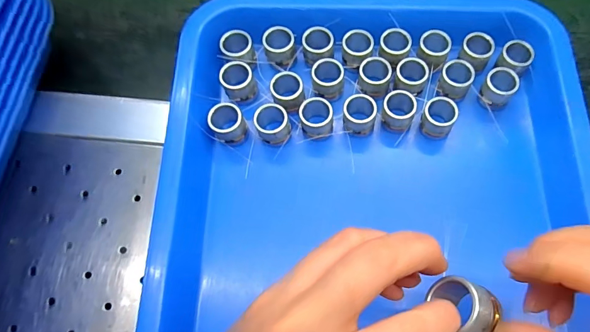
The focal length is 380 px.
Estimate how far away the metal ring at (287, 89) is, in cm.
29.5
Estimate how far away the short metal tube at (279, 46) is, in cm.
30.8
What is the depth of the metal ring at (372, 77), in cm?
30.1
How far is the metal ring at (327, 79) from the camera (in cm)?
30.2
